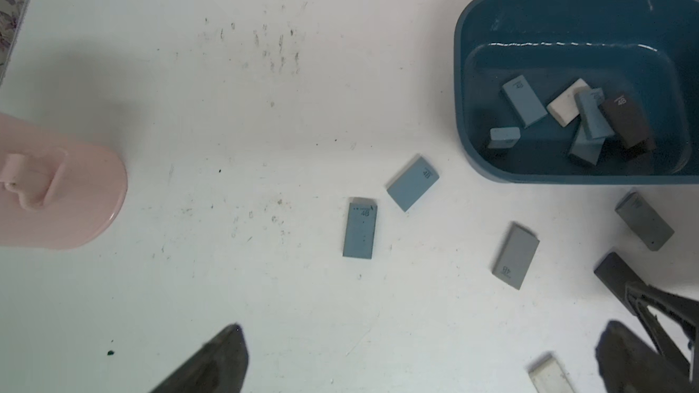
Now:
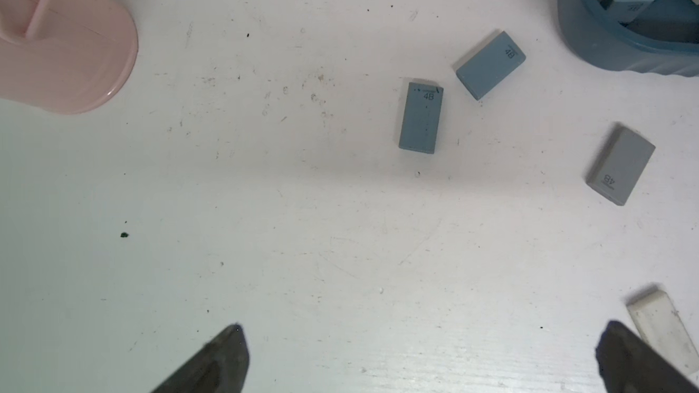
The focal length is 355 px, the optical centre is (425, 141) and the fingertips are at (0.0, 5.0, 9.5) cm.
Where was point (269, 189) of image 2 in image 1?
[237, 300]
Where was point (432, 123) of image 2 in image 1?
[368, 234]
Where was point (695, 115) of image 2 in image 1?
[570, 211]
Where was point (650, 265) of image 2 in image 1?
[544, 337]
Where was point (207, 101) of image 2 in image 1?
[185, 228]
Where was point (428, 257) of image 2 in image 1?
[369, 347]
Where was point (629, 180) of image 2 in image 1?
[521, 268]
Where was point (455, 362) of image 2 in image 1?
out of view
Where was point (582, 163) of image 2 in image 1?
[487, 256]
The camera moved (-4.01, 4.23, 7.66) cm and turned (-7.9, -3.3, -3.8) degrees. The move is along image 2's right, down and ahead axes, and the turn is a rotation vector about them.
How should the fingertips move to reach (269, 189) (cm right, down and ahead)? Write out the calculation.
In image 1: (237, 300)
Lens distortion: small, but non-square pixels can throw off triangulation
Estimated depth ~ 25.0 cm
Right of the camera ~ -11.0 cm
Down from the camera ~ 3.2 cm
Offset = (right, down, depth) - fingertips = (-11.0, 3.2, 25.0) - (0.0, 5.0, 9.5) = (-11.0, -1.8, 15.5) cm
Would the fingertips close on that exact spot? no
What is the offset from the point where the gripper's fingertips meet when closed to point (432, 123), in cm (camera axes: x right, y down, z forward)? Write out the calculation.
In image 1: (368, 234)
Lens distortion: small, but non-square pixels can throw off triangulation
Estimated depth ~ 24.4 cm
Right of the camera ~ 0.4 cm
Down from the camera ~ -1.1 cm
Offset = (right, down, depth) - fingertips = (0.4, -1.1, 24.4) - (0.0, 5.0, 9.5) = (0.4, -6.1, 14.9) cm
Would the fingertips close on that exact spot? no
